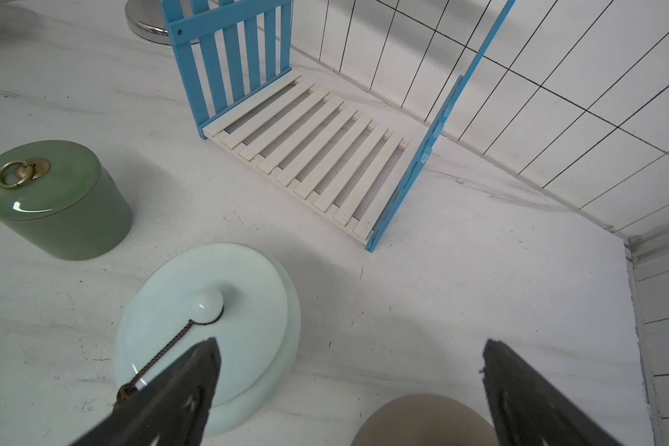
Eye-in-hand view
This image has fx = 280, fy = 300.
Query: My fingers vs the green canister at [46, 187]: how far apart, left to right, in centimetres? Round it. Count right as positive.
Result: -26
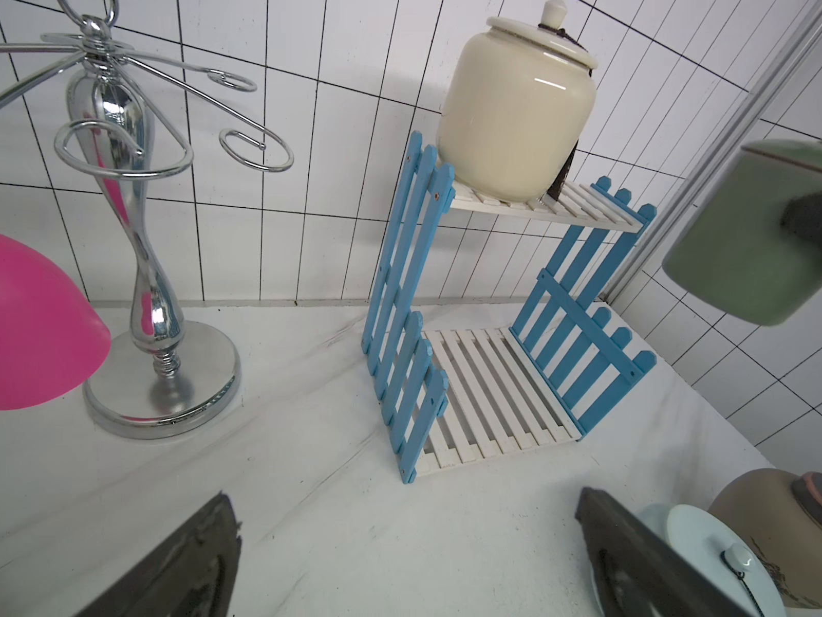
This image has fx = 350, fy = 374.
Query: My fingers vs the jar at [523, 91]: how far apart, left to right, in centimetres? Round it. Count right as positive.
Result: +9
